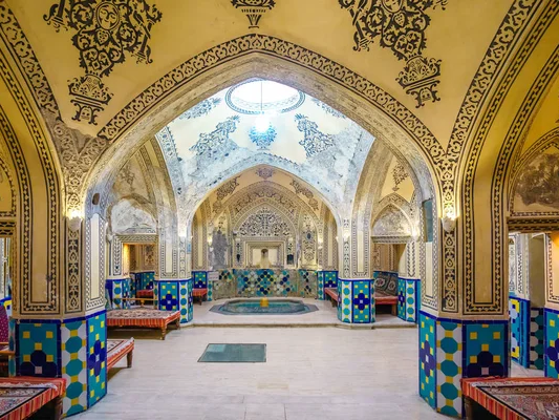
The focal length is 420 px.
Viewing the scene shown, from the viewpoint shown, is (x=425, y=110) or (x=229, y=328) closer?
(x=425, y=110)

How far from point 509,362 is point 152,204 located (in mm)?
7188

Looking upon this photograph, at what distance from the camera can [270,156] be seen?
9.76 metres

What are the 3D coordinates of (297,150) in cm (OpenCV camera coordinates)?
(40, -135, 945)

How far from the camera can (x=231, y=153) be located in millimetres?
9427

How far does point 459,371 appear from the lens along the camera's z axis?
4404 millimetres

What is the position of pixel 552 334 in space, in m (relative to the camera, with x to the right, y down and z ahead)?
(3.55, 1.62, 5.51)

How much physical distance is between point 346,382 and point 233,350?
92.9 inches

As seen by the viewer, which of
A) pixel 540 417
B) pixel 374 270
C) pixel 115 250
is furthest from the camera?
pixel 374 270

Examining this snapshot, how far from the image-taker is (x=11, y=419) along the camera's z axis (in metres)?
3.21

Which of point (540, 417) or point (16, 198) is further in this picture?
point (16, 198)

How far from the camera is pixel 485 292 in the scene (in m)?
4.49

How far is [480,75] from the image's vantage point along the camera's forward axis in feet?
13.3

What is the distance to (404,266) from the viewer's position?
1038 cm

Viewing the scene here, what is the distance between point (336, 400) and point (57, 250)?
3550 mm

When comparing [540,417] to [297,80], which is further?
[297,80]

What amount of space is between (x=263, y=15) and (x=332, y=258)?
401 inches

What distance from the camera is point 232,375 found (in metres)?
5.74

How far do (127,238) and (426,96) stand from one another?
303 inches

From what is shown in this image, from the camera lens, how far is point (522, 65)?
12.4ft

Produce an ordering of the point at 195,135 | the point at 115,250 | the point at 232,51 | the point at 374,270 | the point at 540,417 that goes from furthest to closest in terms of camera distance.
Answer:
the point at 374,270
the point at 115,250
the point at 195,135
the point at 232,51
the point at 540,417

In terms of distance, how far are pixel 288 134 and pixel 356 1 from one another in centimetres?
540

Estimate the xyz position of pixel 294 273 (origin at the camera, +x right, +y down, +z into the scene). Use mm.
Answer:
(486, 2124, 13916)
